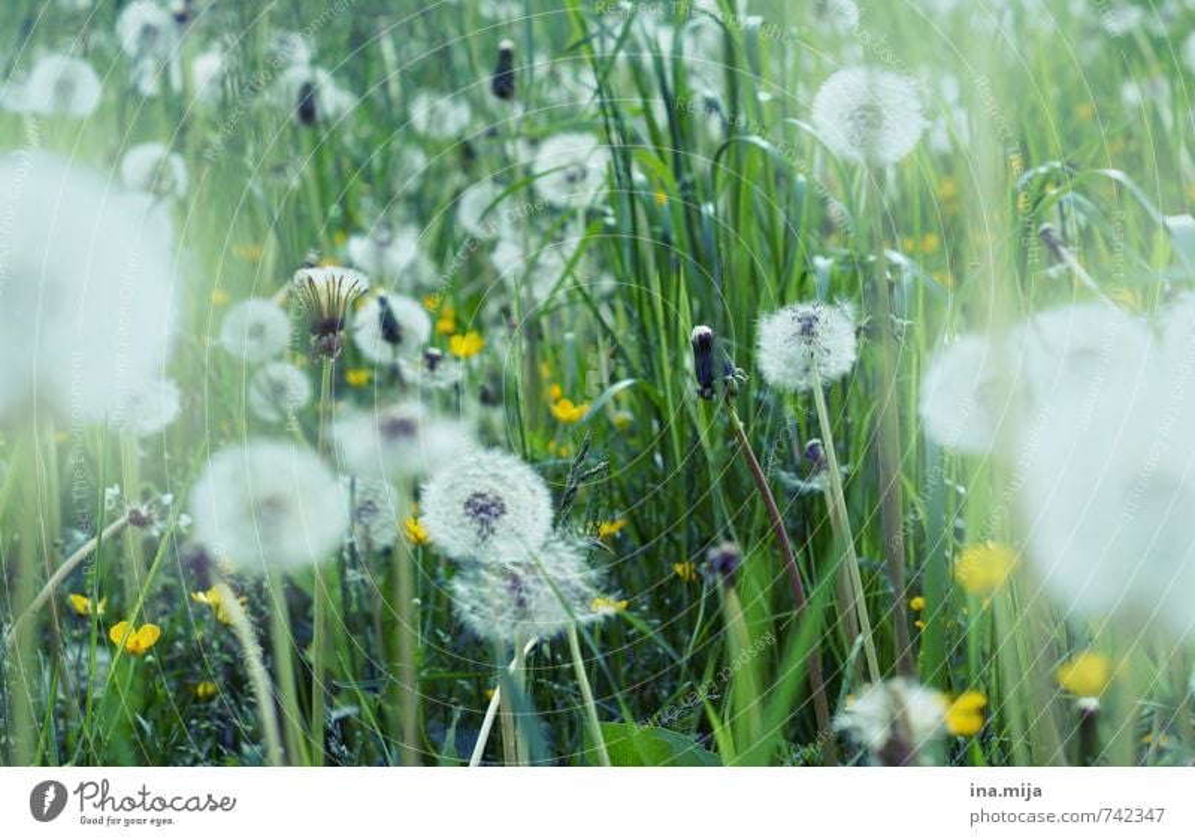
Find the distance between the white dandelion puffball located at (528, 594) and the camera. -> 62.0 cm
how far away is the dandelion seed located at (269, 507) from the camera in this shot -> 64.5 cm
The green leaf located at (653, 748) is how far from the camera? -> 61.2 cm
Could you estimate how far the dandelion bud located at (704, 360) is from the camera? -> 59.3 cm
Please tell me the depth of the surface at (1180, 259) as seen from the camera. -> 64.5 cm
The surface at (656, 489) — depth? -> 65.6 cm
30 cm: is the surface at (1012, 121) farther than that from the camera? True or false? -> True
